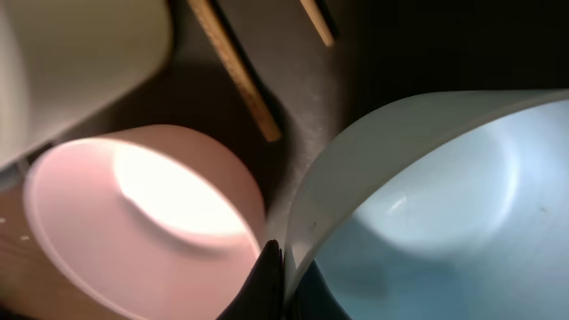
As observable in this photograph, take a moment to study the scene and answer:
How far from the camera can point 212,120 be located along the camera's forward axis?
0.150 metres

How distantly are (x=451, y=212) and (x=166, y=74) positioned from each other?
0.154 m

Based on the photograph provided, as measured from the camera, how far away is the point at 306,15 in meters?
0.120

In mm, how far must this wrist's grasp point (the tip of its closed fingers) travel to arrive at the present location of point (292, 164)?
67

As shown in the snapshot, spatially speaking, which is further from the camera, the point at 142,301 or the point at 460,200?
the point at 142,301

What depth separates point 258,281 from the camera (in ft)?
0.215

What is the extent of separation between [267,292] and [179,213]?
0.137 metres

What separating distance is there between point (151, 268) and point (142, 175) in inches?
2.43

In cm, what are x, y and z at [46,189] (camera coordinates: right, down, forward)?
(-11.5, 1.5, 13.9)

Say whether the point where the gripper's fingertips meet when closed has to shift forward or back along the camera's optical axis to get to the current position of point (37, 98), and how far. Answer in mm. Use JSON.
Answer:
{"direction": "back", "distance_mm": 18}

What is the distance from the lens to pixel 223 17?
127 millimetres

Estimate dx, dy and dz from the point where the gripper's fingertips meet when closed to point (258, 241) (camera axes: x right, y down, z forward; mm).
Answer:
(-10, 2, 34)

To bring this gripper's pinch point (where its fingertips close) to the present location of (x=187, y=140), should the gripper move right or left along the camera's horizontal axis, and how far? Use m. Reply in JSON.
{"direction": "left", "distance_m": 0.046}

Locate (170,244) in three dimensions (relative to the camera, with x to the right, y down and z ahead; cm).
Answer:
(-7.5, 5.8, 19.3)

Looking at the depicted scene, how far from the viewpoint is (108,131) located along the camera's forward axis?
0.550 feet

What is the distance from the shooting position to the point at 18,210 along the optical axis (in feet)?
0.726

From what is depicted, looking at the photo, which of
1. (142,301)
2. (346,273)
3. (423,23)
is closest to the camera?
(423,23)

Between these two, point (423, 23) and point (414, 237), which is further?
point (414, 237)

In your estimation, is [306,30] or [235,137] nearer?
[306,30]

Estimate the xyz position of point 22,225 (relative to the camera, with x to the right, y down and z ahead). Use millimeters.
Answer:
(-208, 53, 229)

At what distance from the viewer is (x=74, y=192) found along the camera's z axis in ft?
0.498

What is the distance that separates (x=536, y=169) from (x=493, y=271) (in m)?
0.050

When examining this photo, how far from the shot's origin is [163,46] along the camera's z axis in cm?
13.2

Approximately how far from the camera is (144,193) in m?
0.179

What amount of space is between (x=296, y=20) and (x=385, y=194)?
0.288 ft

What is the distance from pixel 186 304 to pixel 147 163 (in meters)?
0.089

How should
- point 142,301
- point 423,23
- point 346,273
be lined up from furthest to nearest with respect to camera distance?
point 142,301, point 346,273, point 423,23
